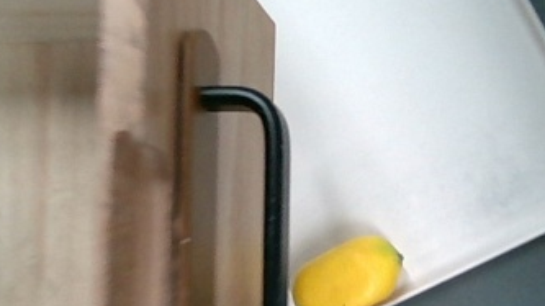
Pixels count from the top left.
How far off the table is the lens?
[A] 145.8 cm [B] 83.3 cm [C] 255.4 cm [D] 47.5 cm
[D]

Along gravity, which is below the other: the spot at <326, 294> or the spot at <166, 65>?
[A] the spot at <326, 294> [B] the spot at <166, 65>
[A]

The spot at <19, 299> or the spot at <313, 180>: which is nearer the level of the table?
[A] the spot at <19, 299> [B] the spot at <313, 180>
[B]

